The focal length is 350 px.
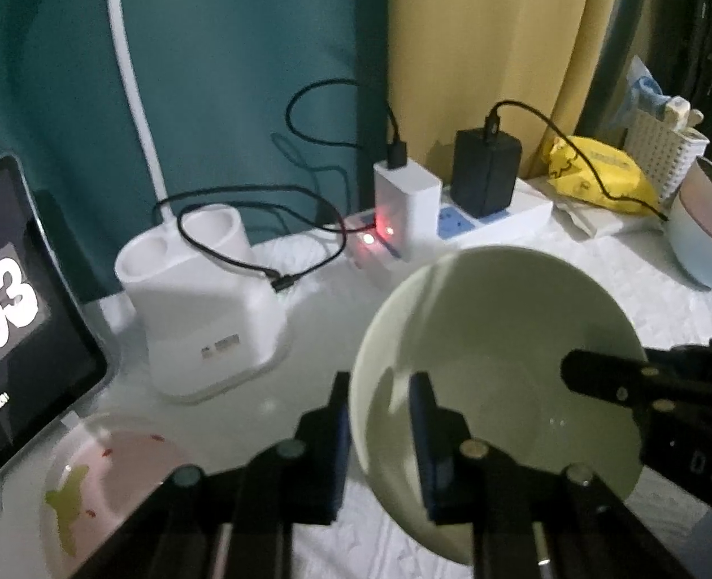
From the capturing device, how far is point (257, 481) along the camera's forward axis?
6.7cm

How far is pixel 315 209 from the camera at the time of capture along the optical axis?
286 mm

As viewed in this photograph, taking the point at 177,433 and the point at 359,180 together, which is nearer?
the point at 177,433

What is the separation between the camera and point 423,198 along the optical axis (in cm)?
20.2

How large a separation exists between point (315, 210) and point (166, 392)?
0.184m

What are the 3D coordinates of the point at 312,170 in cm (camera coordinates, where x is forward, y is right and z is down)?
(26.7, -3.5, -9.5)

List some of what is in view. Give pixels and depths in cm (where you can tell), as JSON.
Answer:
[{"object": "pale green bowl", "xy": [501, 361], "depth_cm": 16.1}, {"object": "clear plate", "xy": [111, 475]}, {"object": "white holder", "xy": [207, 300], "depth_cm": 20.7}]

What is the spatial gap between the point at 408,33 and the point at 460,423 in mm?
234

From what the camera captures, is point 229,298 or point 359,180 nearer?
point 229,298

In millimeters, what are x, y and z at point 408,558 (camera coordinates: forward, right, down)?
(130, 23, 131)

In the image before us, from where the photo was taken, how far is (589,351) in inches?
4.87

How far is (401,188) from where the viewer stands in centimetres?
20.1

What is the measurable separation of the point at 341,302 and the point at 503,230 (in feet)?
0.483

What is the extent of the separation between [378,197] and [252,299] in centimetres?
11.1

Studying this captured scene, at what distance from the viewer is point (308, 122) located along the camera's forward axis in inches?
9.41

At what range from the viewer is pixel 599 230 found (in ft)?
0.878

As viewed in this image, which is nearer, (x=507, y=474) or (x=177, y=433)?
(x=507, y=474)

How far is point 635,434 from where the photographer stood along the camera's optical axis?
0.090 metres
